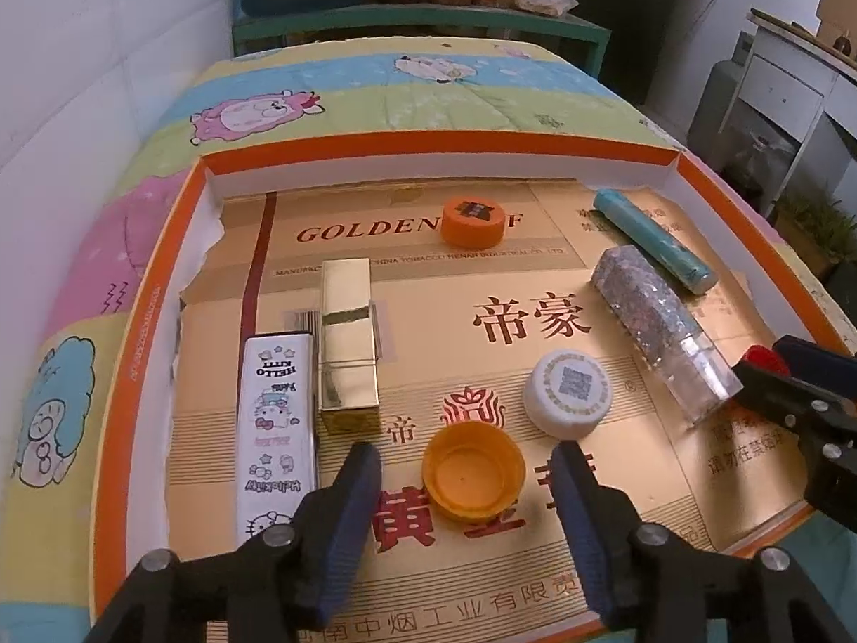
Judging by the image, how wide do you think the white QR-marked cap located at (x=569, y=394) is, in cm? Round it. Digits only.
3
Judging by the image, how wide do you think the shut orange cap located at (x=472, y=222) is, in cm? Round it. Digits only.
3
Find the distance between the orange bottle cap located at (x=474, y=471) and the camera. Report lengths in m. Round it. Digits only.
0.13
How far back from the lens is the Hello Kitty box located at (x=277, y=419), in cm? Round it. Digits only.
12
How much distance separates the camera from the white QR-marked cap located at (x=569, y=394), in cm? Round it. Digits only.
14
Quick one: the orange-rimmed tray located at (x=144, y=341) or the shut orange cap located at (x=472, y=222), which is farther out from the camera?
shut orange cap
